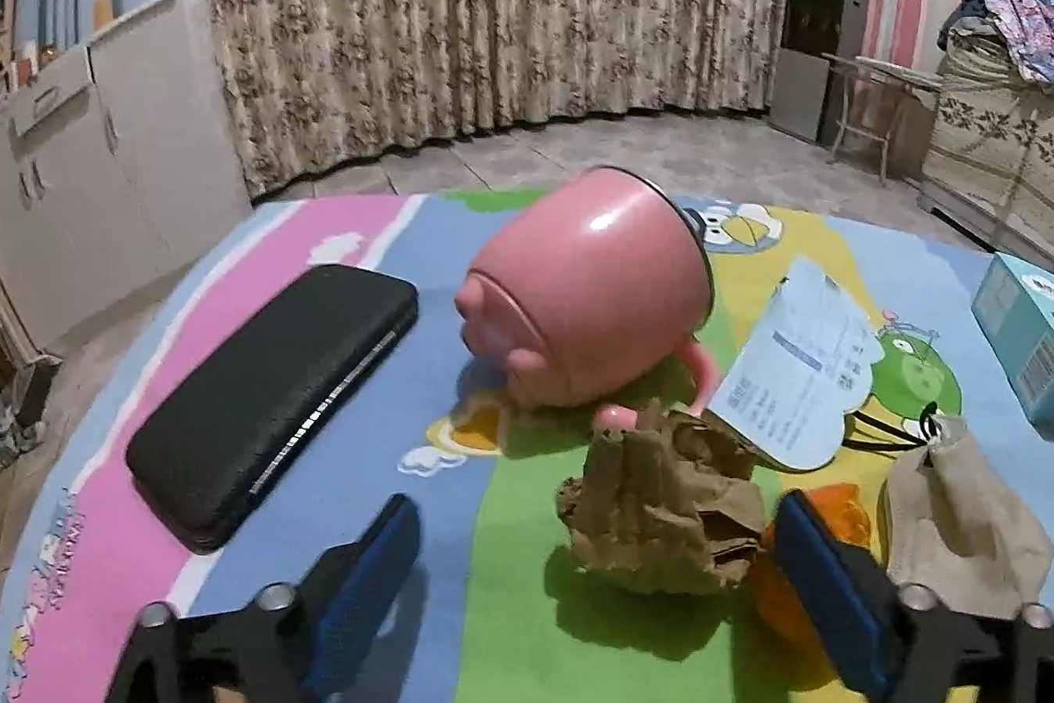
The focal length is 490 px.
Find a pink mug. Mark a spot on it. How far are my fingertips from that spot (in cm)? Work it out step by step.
Where the fingertips would meet: at (593, 495), depth ~ 13.1 cm
Pink mug: at (592, 286), depth ~ 14.4 cm
Forward = object depth - fingertip depth = 14.4 - 13.1 = 1.3 cm
Right of the fingertips ~ 0.0 cm
Down from the fingertips ~ -6.0 cm
Distance = sqrt(forward**2 + right**2 + down**2) = sqrt(1.3**2 + 0.0**2 + (-6.0)**2) = 6.1 cm
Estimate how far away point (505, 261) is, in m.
0.147
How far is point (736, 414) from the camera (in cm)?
15.7
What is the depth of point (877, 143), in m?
1.980
